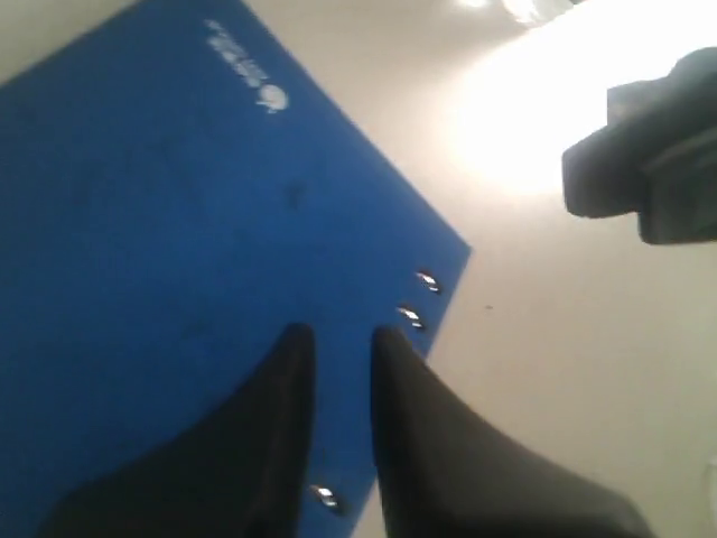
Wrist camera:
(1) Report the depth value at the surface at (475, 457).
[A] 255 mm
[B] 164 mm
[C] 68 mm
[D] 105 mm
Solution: [C]
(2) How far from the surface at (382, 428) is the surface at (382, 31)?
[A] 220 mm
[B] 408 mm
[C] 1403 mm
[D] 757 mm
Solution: [A]
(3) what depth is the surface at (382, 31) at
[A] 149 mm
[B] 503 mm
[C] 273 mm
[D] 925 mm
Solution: [C]
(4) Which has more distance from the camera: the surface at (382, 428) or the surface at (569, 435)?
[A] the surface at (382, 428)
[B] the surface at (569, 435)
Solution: [B]
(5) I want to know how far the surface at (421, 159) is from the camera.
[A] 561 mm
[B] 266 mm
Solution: [B]
